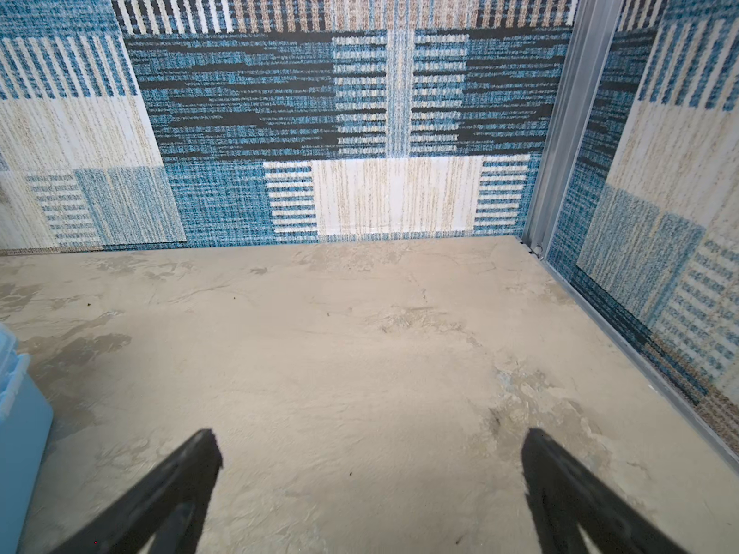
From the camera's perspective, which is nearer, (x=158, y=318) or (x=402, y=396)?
(x=402, y=396)

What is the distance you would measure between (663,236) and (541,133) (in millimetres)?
210

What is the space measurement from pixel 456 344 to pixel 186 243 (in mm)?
445

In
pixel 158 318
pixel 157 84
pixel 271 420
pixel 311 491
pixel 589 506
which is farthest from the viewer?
pixel 157 84

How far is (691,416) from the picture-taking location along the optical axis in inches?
11.20

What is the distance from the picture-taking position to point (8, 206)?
46.2cm

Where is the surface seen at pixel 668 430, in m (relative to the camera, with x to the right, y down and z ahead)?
(0.218, 0.105, 0.228)

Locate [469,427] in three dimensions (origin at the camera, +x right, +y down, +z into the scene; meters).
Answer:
(0.074, 0.104, 0.232)

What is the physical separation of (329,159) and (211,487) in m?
0.424

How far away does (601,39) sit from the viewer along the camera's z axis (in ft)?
1.201

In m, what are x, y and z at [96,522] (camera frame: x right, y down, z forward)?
(-0.054, 0.046, 0.062)

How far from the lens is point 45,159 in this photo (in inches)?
17.20

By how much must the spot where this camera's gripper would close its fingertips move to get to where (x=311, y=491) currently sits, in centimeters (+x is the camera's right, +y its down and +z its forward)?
(-3.6, 7.8, 10.4)

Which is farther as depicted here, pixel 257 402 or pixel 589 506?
pixel 257 402

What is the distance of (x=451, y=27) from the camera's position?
38.2cm

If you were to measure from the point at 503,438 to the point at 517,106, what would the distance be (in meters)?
0.402

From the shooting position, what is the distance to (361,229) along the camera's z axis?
510 mm

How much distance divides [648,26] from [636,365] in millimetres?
320

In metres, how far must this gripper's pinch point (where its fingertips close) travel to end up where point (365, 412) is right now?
0.156

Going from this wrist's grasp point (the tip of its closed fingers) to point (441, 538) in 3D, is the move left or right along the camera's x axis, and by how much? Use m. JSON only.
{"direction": "right", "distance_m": 0.042}

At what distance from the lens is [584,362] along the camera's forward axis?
280 millimetres

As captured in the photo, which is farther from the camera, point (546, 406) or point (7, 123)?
point (7, 123)

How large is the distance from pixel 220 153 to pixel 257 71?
4.55 inches

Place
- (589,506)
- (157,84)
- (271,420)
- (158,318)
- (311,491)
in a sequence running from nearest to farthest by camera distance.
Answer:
(589,506), (311,491), (271,420), (158,318), (157,84)

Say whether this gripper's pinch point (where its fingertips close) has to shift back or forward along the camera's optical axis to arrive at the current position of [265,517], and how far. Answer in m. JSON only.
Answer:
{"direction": "forward", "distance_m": 0.093}

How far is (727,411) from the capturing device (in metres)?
0.264

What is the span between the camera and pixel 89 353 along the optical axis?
0.971ft
